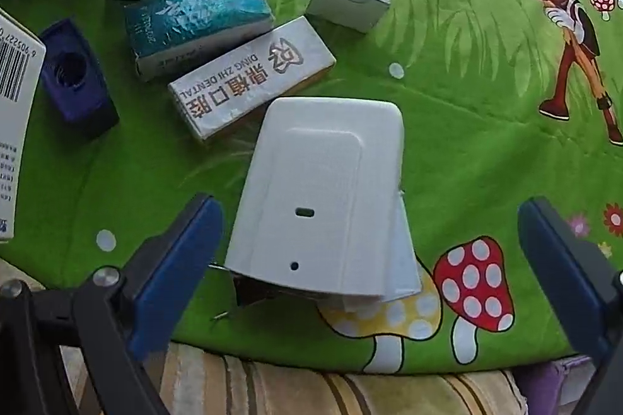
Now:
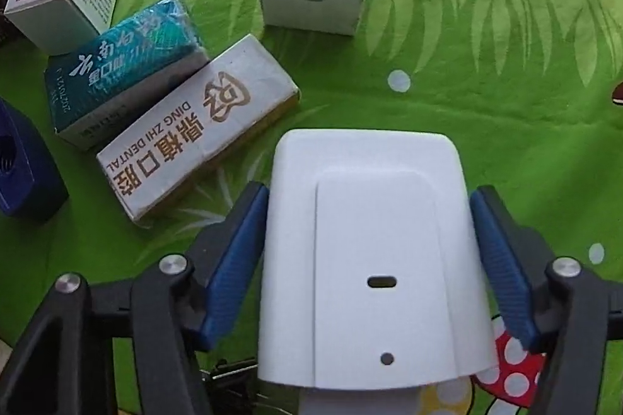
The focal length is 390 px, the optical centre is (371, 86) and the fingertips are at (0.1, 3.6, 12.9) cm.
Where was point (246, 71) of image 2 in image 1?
[300, 41]
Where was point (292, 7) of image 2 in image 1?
[336, 4]
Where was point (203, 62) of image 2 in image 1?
[269, 28]
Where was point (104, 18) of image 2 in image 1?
out of view
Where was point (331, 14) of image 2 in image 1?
[360, 14]
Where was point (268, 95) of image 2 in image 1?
[316, 61]
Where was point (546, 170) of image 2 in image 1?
[490, 148]
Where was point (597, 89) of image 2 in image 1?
[528, 101]
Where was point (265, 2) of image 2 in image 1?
out of view
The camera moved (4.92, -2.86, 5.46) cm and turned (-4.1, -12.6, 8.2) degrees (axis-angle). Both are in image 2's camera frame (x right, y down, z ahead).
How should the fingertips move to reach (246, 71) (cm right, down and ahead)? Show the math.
Same point in image 1: (300, 41)
Lens distortion: small
Corrected for the turn = (300, 41) rotated by (4.1, 12.6, -8.2) degrees = (378, 18)
Shift in x = 378 - 246 = 132 px
Pixels from centre = 378 - 371 = 7 px
Depth = (focal length * move right - pixels from centre * move ahead) / shift = (390 * 4.92 - 7 * 5.46) / 132 = (1918.8 - 38.22) / 132 = 1880.58 / 132 = 14.2 cm
Right of the camera ≈ -4.8 cm
Down from the camera ≈ -0.6 cm
Offset = (right, down, depth) - fingertips = (-4.8, -0.6, 14.2) - (0.1, 3.6, 12.9) = (-4.9, -4.2, 1.3) cm
If I closed now, would that point be between the fingertips? no
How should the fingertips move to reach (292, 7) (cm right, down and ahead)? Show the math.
Same point in image 1: (336, 4)
Lens distortion: small
Corrected for the turn = (336, 4) rotated by (4.1, 12.6, -8.2) degrees = (408, -26)
Shift in x = 408 - 292 = 116 px
Pixels from centre = 408 - 371 = 37 px
Depth = (focal length * move right - pixels from centre * move ahead) / shift = (390 * 4.92 - 37 * 5.46) / 116 = (1918.8 - 202.02) / 116 = 1716.78 / 116 = 14.8 cm
Right of the camera = (x - centre x) * depth / focal length = (292 - 371) * 14.8 / 390 = -3.0 cm
Down from the camera = (y - centre y) * depth / focal length = (7 - 86) * 14.8 / 390 = -3.0 cm
Offset = (right, down, depth) - fingertips = (-3.0, -3.0, 14.8) - (0.1, 3.6, 12.9) = (-3.1, -6.6, 1.9) cm
If I closed now, would that point be between the fingertips? no
